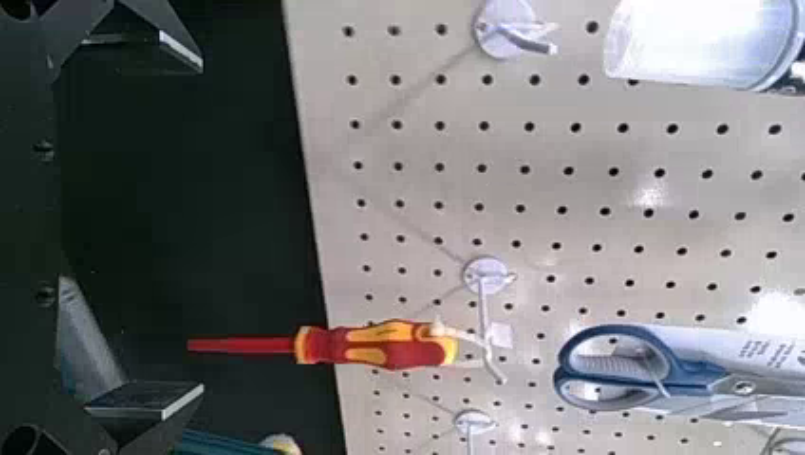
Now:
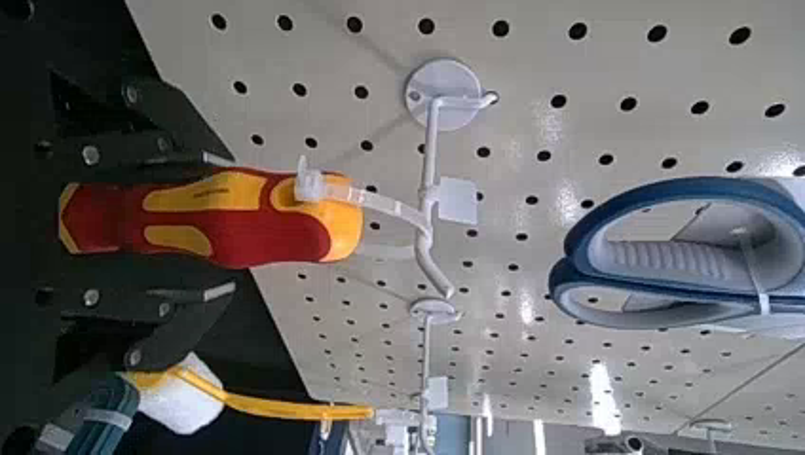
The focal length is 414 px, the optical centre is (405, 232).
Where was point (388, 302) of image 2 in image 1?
[439, 415]
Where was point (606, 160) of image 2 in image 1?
[583, 311]
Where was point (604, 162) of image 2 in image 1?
[582, 312]
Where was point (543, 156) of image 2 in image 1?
[545, 308]
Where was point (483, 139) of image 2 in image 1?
[508, 299]
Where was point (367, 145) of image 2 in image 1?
[437, 301]
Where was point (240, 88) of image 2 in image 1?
[366, 268]
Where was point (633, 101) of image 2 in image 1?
[591, 279]
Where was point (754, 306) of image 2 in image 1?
[657, 390]
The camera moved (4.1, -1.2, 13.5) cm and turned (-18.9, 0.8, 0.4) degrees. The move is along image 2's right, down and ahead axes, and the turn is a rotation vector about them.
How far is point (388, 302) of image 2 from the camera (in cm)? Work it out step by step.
In image 1: (439, 415)
Lens distortion: small
Corrected for the turn = (439, 415) rotated by (18.9, -0.8, -0.4) degrees = (431, 268)
Shift in x = 431 - 388 = 43 px
Pixels from centre = 431 - 405 = 26 px
Depth = (focal length * move right - pixels from centre * move ahead) / shift = (414 * 4.1 - 26 * 13.5) / 43 = (1697.4 - 351) / 43 = 1346.4 / 43 = 31.3 cm
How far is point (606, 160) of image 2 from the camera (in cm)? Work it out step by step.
In image 1: (583, 311)
Lens distortion: small
Corrected for the turn = (583, 311) rotated by (18.9, -0.8, -0.4) degrees = (575, 172)
Shift in x = 575 - 606 = -31 px
Pixels from centre = 575 - 405 = 170 px
Depth = (focal length * move right - pixels from centre * move ahead) / shift = (414 * 4.1 - 170 * 13.5) / (-31) = (1697.4 - 2295) / (-31) = -597.6 / (-31) = 19.3 cm
